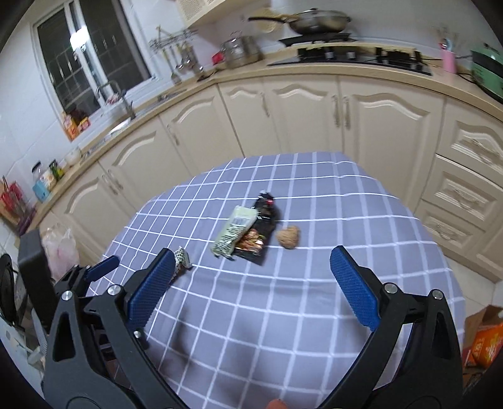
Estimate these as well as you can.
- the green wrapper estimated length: 74 mm
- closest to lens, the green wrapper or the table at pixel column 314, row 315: The table
